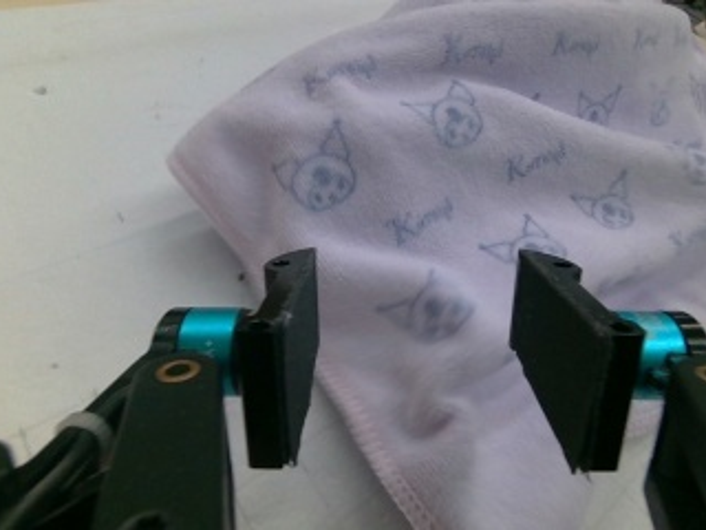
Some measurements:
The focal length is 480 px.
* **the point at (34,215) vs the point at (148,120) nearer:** The point at (34,215).
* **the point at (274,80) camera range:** 16.9 cm.
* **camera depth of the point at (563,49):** 18.6 cm.
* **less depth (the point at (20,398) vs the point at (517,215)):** The point at (20,398).
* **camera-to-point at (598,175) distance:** 18.8 cm.
